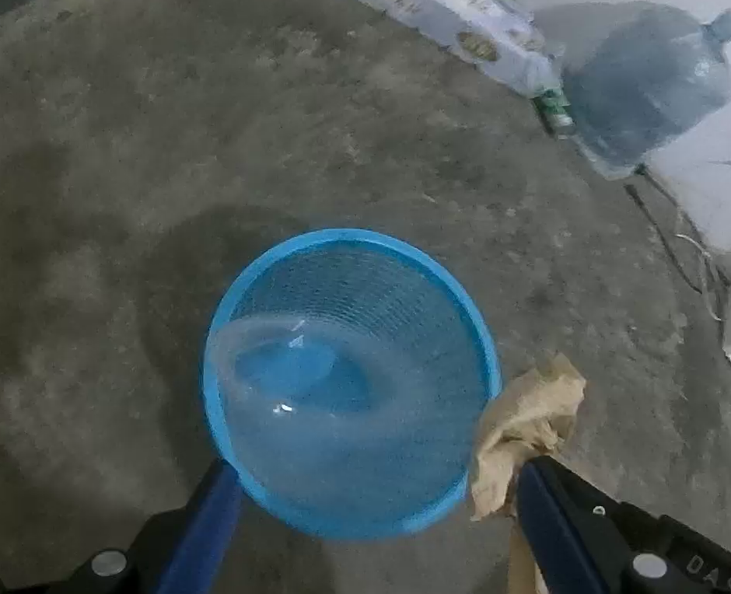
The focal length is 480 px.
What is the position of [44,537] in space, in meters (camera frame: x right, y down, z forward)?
(-0.347, 0.244, 0.379)

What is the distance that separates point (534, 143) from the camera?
2.847 feet

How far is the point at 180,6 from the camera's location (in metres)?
0.663

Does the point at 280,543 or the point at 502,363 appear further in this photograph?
the point at 502,363

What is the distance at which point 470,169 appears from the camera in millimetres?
770

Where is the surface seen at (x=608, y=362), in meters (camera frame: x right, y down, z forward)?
(0.427, 0.107, 0.763)

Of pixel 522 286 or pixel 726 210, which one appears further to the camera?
pixel 726 210

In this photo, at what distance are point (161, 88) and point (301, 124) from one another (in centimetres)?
21.5

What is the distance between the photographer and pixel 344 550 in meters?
0.499

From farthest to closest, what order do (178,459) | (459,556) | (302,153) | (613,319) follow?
(613,319) > (302,153) > (459,556) > (178,459)

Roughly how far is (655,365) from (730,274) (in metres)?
0.541

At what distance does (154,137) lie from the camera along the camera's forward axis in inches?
22.61

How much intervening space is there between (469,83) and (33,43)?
2.552 ft

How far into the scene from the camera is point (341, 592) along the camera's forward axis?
479mm

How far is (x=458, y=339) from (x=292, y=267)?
0.508 ft

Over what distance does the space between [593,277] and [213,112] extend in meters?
0.695

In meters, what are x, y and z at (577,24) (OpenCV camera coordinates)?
(0.481, -0.650, 0.909)

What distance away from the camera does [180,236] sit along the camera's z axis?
548 millimetres

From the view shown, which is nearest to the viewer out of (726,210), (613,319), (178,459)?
(178,459)

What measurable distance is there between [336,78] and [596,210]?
0.561 meters

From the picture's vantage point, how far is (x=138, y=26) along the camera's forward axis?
2.035 ft

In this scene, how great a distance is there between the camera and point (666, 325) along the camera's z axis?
87.6cm

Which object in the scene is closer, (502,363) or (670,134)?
(502,363)
